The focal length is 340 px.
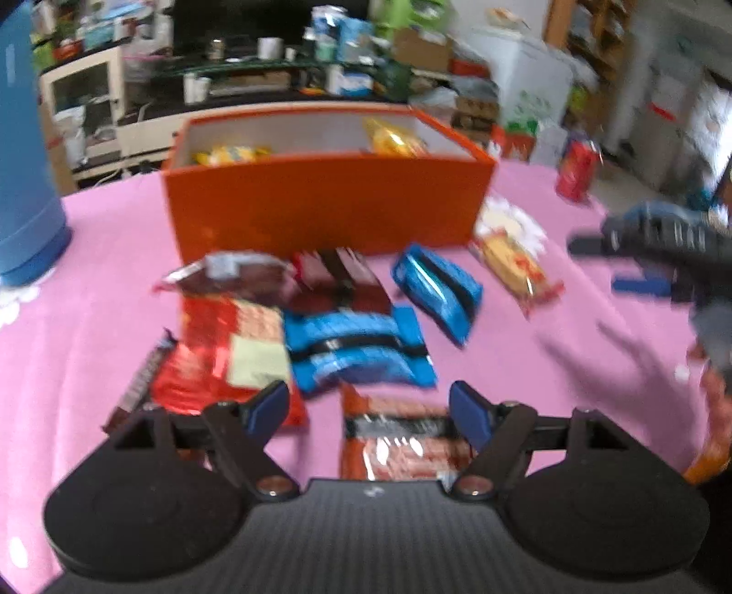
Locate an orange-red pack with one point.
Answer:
(398,439)

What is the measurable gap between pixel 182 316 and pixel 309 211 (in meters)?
0.128

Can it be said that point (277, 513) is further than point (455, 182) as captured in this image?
No

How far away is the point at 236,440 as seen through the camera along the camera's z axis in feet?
0.244

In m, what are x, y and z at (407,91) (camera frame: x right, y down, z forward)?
(0.149, -1.014, 1.400)

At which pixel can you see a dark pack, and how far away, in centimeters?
[229,274], 20.4 centimeters

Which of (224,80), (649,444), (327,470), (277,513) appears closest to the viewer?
(277,513)

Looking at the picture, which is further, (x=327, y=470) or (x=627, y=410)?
(x=627, y=410)

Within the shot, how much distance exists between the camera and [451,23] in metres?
1.626

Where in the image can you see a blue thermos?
[23,151]

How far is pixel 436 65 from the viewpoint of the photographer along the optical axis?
146.7cm

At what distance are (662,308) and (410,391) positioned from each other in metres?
0.400

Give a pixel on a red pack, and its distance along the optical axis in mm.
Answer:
(220,352), 174 mm

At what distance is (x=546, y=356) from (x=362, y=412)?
0.562 ft

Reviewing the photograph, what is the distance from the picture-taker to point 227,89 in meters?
1.208

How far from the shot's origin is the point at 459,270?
11.44 inches

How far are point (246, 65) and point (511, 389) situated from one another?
1.596 metres

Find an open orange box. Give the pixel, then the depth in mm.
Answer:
(320, 206), 259 mm

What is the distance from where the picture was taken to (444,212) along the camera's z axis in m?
0.312

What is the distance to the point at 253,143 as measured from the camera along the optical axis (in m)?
0.348

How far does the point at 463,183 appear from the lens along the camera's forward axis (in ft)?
0.959

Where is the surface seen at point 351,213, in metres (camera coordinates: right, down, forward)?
(-0.021, -0.074, 0.274)
